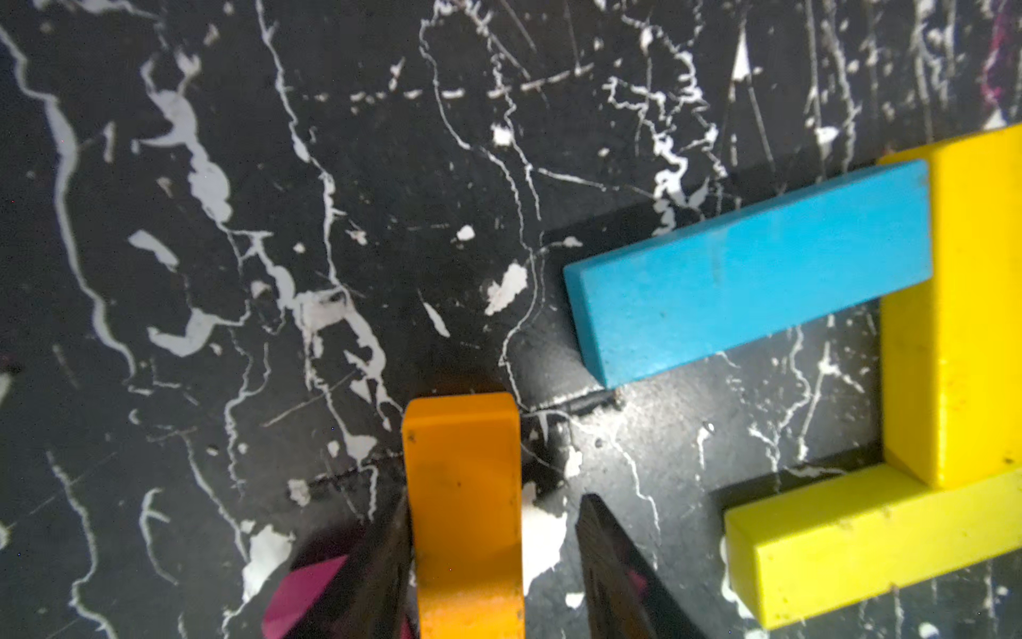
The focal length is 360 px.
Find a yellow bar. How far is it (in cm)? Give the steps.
Pixel: (463, 433)
Edges: (412, 518), (521, 515)
Size in pixels = sqrt((521 - 412)^2 + (518 - 515)^2) = 109 px
Actual size: about 2.6 cm
Depth = focal length * actual size / size in pixels = 360 * 2.6 / 109 = 8.6 cm
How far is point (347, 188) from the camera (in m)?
0.087
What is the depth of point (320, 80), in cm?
8.2
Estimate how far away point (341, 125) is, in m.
0.084
